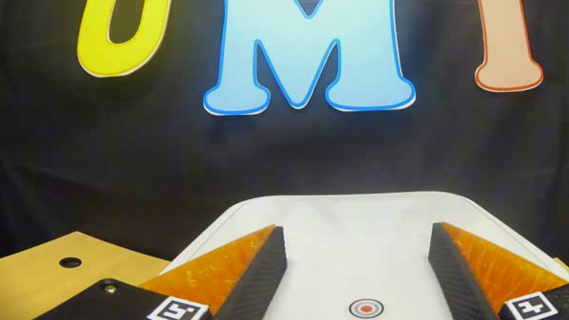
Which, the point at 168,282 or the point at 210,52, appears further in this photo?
the point at 210,52

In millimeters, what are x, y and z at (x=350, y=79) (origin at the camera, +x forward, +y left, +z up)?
(469, -104, 148)

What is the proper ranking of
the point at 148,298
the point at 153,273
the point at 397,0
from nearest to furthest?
the point at 148,298 < the point at 397,0 < the point at 153,273

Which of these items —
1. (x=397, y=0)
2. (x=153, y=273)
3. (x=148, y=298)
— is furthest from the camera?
(x=153, y=273)

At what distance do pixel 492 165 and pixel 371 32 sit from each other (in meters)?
0.350

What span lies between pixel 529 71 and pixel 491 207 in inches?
12.08

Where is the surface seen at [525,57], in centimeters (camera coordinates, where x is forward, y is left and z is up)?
(40.5, -44.1, 20.2)

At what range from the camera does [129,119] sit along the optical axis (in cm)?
56.3

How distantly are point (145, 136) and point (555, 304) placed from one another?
62.5 cm

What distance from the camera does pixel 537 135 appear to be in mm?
428

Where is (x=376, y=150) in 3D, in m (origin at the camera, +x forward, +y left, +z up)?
(0.486, -0.151, 0.015)

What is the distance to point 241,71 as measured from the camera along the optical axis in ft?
1.638

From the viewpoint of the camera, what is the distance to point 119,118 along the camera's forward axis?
1.864ft

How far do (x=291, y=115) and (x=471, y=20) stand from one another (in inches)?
15.04

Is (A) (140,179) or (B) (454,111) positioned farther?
(A) (140,179)

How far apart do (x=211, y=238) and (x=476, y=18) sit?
56.4 cm

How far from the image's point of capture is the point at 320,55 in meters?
0.471

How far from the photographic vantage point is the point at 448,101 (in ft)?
1.482

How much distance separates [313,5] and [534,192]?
587mm

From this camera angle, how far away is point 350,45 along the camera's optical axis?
46.0 cm

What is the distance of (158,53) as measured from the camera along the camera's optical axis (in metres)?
0.531

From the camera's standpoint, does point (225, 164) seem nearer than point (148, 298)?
No

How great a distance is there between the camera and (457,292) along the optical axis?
0.104m
